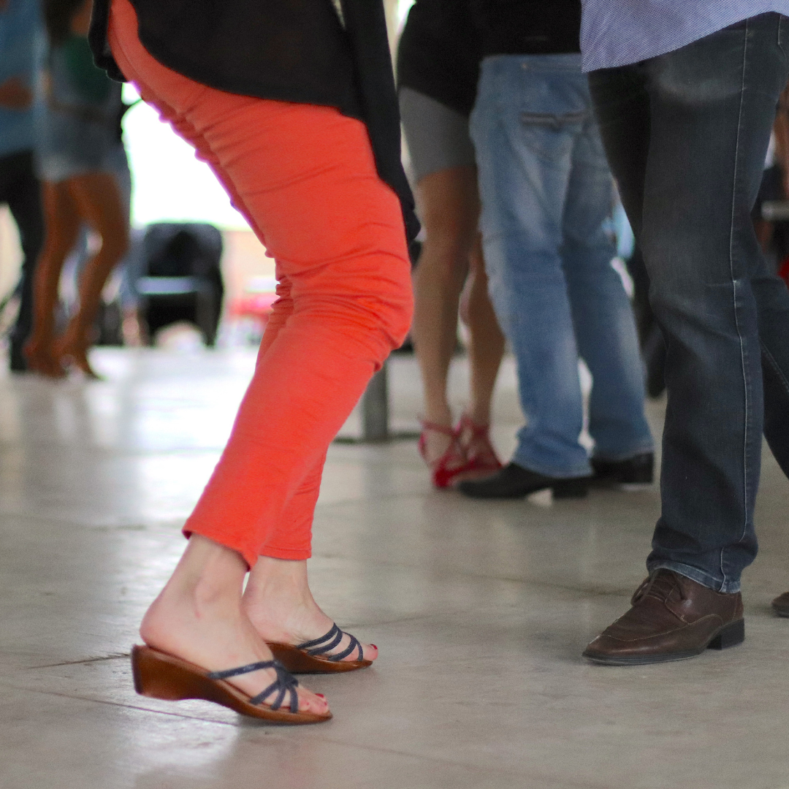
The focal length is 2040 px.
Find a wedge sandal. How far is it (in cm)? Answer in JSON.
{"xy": [217, 688], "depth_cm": 229.1}
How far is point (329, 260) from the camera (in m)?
2.35
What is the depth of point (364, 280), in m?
2.35
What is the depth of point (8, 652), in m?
2.62
